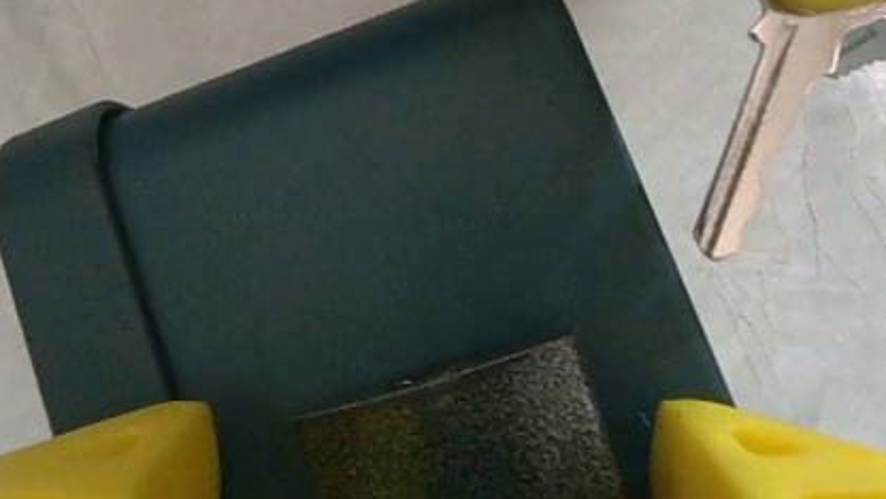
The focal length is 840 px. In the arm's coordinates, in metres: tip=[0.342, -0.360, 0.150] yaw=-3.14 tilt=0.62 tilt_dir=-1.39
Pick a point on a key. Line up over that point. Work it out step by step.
Key: at (804, 43)
Spot straight below the gripper: (437, 445)
Error right in the picture ≈ 0.037 m
Error up in the picture ≈ 0.041 m
Picture right, in the arm's axes = (cos(yaw), sin(yaw)) = (cos(-3.14), sin(-3.14)) = (-1.000, -0.002)
Picture up, in the arm's axes = (-sin(yaw), cos(yaw)) = (0.002, -1.000)
Move = error right × picture right + error up × picture up = 0.037 × (-1.000, -0.002) + 0.041 × (0.002, -1.000) = (-0.037, -0.041) m
New position = tip + move = (0.342, -0.360) + (-0.037, -0.041) = (0.305, -0.401) m
Length of the move = √((-0.037)² + (-0.041)²) = 0.055 m
Lined up before moving (within 0.02 m)? 0.055 ≥ 0.02, so no
